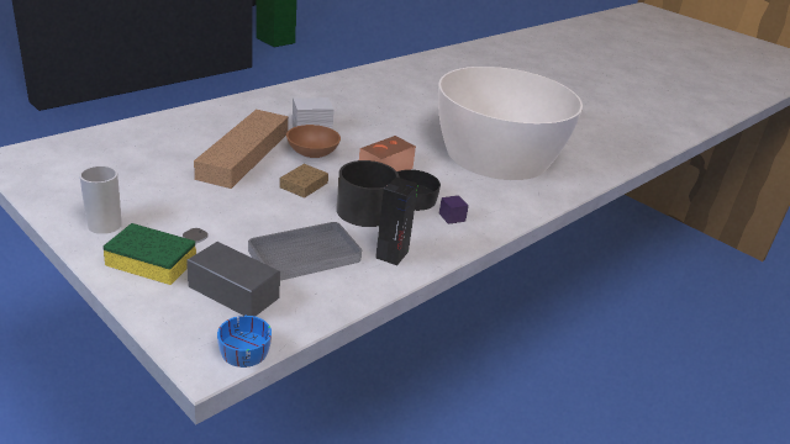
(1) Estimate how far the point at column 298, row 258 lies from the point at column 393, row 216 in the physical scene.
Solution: 13.0 cm
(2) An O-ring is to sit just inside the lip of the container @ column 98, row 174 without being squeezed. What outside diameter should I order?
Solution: 3.9 cm
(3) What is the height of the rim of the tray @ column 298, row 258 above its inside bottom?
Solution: 1.1 cm
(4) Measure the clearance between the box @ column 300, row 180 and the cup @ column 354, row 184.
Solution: 4.4 cm
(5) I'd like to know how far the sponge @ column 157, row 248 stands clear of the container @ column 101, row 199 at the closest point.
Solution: 3.5 cm
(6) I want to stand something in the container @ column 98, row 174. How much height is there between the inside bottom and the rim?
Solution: 7.0 cm
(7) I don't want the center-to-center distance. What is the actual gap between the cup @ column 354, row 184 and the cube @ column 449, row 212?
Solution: 6.4 cm
